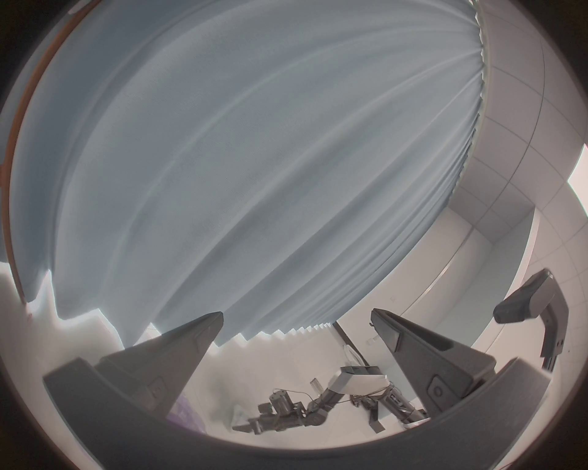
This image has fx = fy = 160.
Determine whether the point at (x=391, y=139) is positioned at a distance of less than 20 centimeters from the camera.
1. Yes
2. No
2

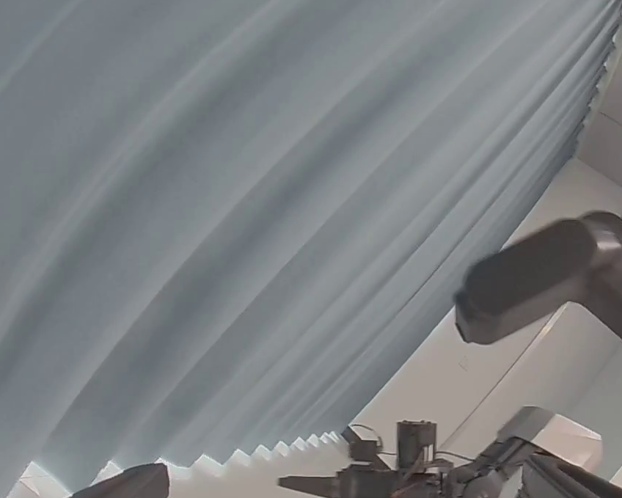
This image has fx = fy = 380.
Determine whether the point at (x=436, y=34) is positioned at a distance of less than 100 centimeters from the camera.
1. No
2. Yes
2

